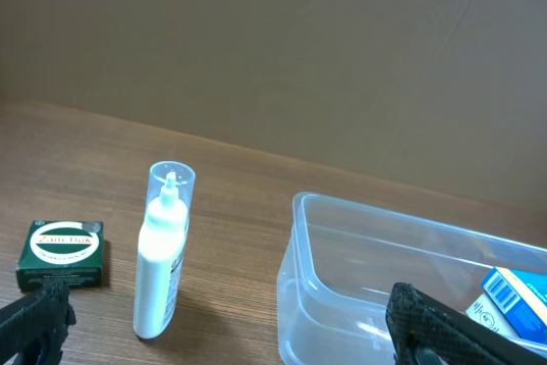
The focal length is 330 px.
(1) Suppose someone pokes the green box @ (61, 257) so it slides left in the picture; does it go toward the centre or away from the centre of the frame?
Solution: away from the centre
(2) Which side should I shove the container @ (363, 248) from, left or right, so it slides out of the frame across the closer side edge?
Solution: left
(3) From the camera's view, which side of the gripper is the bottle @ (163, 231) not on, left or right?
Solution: right
